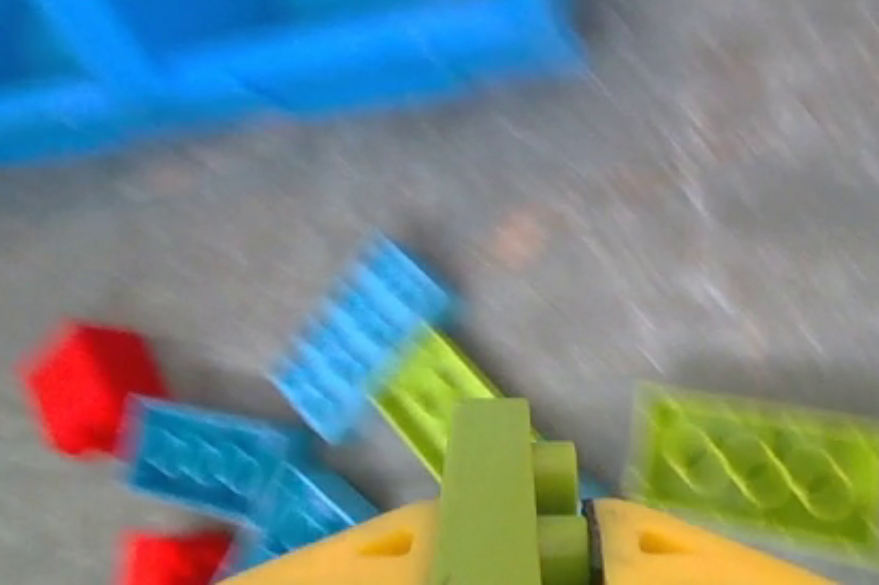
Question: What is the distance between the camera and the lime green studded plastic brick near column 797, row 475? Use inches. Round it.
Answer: I'd estimate 9 inches.

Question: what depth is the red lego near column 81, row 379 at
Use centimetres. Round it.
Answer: About 30 centimetres from the camera.

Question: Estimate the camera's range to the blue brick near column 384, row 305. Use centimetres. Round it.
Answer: Roughly 28 centimetres from the viewpoint.

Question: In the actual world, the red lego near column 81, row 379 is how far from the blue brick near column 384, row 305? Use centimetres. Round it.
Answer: 12 centimetres or so.

